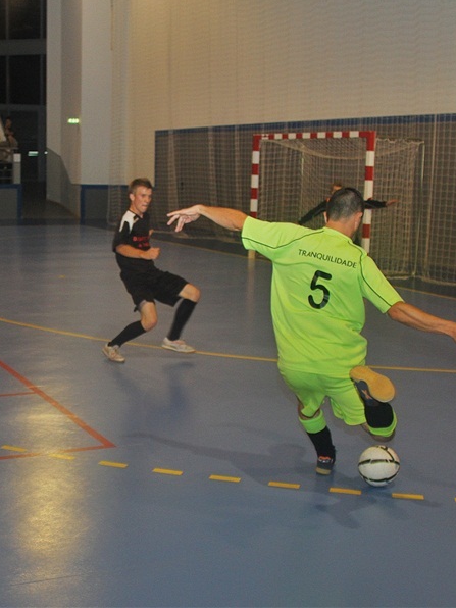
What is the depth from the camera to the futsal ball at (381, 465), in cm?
598.4
